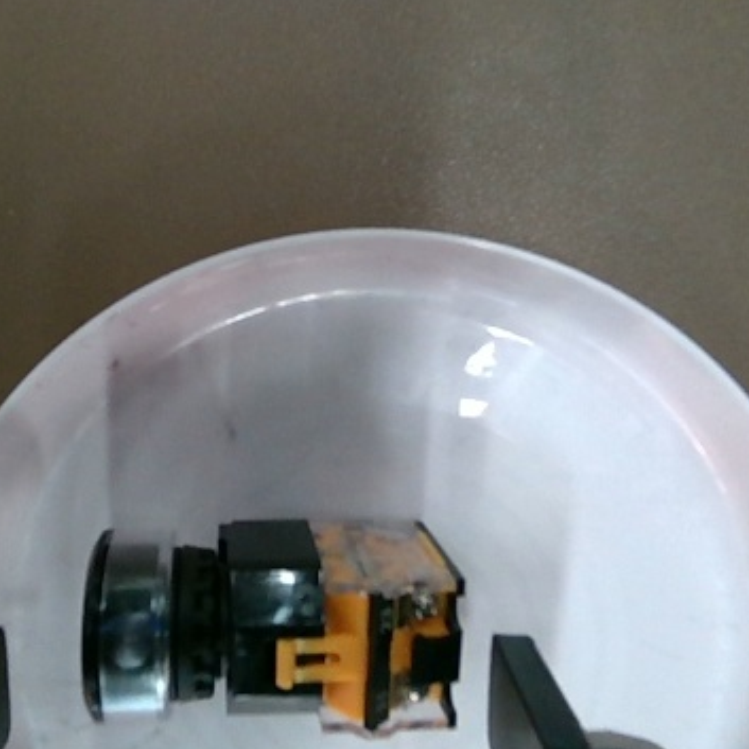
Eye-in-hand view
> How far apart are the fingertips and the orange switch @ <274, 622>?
About 0.9in.
